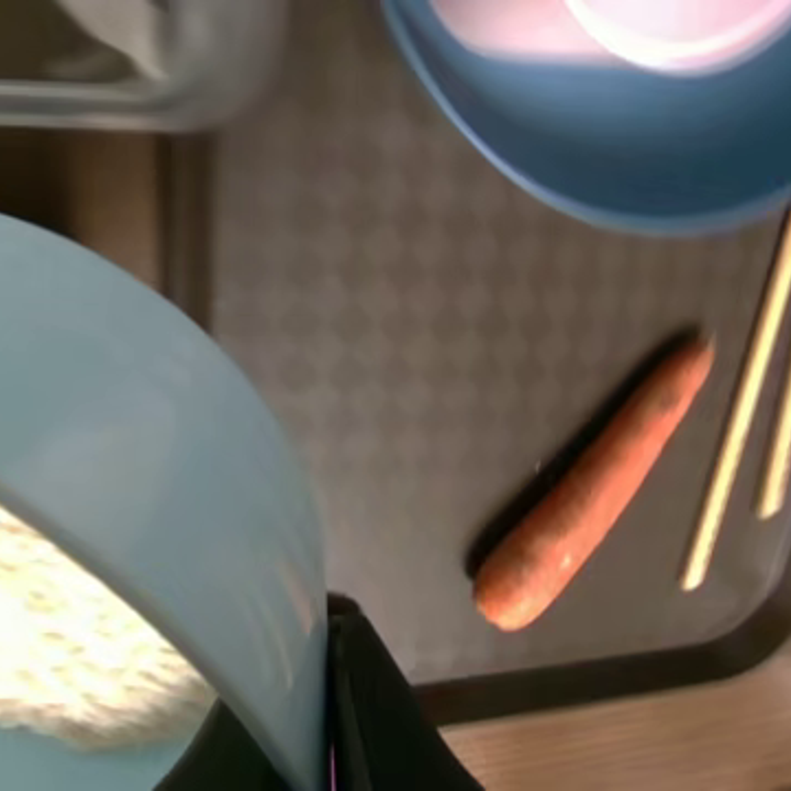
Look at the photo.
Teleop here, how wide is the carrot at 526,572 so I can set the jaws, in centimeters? I'd say 2.3 centimeters.
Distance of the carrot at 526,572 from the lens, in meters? It's about 0.263 meters away.
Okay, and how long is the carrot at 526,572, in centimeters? close to 13.1 centimeters
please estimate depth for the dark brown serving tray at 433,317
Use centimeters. 24.8 centimeters from the camera.
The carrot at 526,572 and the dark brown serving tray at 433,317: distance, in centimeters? That's roughly 10.1 centimeters.
